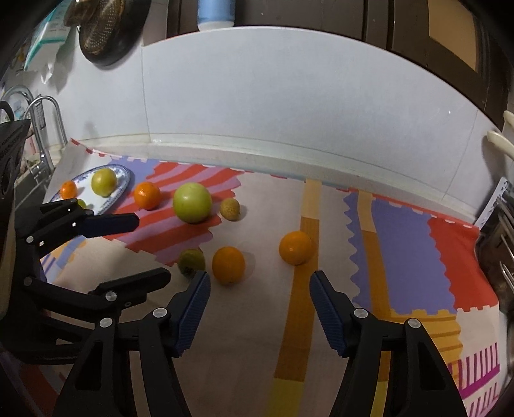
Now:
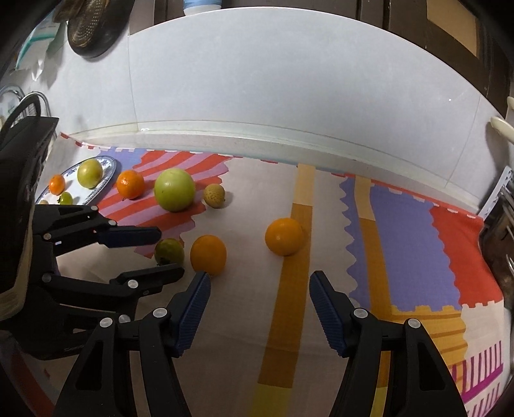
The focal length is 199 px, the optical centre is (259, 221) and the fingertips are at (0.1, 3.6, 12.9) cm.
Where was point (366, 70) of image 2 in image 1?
[369, 89]
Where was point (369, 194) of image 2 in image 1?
[371, 207]
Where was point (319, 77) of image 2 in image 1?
[326, 97]
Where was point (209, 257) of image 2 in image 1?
[230, 266]
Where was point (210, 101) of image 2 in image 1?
[222, 117]
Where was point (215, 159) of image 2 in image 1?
[227, 173]
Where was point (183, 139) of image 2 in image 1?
[196, 152]
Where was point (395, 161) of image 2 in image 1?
[395, 176]
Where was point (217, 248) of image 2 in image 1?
[237, 258]
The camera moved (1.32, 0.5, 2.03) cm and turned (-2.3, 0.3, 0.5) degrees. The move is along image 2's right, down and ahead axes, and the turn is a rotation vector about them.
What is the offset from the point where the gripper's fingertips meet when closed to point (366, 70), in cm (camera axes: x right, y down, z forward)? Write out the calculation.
Same point in image 1: (369, 89)
Lens distortion: too large to triangulate
Depth by eye ≈ 16.9 cm
Right of the camera ≈ 13.5 cm
Down from the camera ≈ -19.1 cm
From the fingertips = (right, down, depth) - fingertips = (13.5, -19.1, 16.9) - (0.1, 3.6, 12.9) = (13.4, -22.7, 4.0) cm
Between the fingers? no
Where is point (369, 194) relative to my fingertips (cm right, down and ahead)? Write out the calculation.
Same point in image 1: (371, 207)
Lens distortion: too large to triangulate
Depth by eye ≈ 25.4 cm
Right of the camera ≈ 15.9 cm
Down from the camera ≈ -3.9 cm
From the fingertips = (right, down, depth) - fingertips = (15.9, -3.9, 25.4) - (0.1, 3.6, 12.9) = (15.8, -7.5, 12.5) cm
Between the fingers? no
